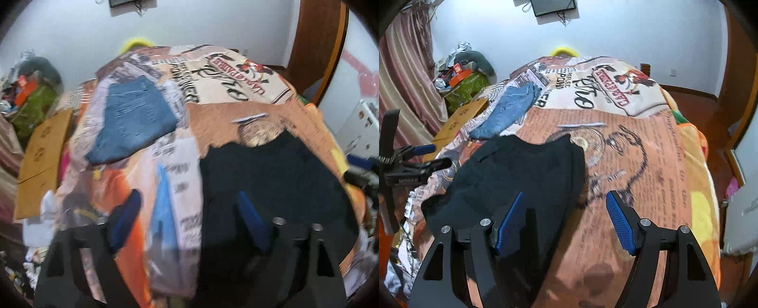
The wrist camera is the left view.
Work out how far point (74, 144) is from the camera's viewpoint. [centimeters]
~28.8 cm.
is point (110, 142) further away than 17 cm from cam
Yes.
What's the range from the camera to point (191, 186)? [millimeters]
~213 mm.
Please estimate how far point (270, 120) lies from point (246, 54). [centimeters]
~172.5 cm.
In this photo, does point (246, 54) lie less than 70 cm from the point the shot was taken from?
No.
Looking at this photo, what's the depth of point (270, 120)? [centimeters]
~32.4 cm.
